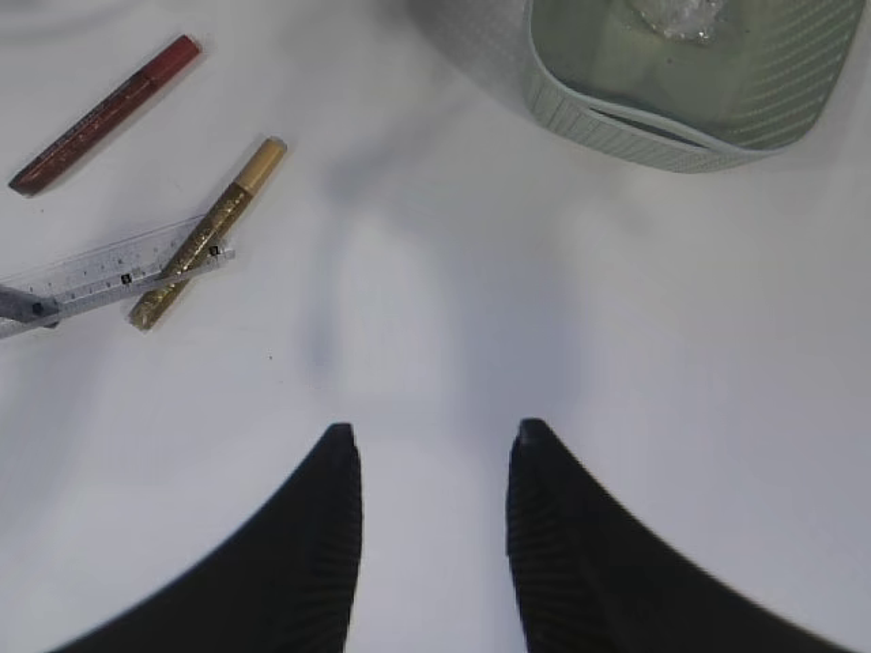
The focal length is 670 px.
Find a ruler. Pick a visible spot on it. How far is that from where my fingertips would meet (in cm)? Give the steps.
Where the fingertips would meet: pixel (431, 441), depth ≈ 12.1 cm
Ruler: pixel (101, 278), depth ≈ 38.2 cm
Forward = object depth - fingertip depth = 38.2 - 12.1 = 26.1 cm
Right of the fingertips ≈ -19.0 cm
Down from the fingertips ≈ -3.8 cm
Total distance = √(forward² + right² + down²) = √(26.1² + (-19.0)² + (-3.8)²) = 32.5 cm
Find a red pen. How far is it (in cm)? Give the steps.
Location: (59, 157)
Opposite edges: (19, 191), (194, 42)
Size in the image = √((194 - 19)² + (191 - 42)²) = 230 px
Actual size ≈ 13.0 cm
Distance from the camera = focal length × actual size / size in the image = 670 × 13.0 / 230 = 37.9 cm
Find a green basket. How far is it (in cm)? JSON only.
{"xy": [645, 98], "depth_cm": 40.2}
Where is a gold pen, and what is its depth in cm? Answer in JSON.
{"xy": [222, 216], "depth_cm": 37.9}
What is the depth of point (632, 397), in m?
0.390
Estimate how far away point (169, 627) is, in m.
0.063
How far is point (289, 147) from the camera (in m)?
0.395
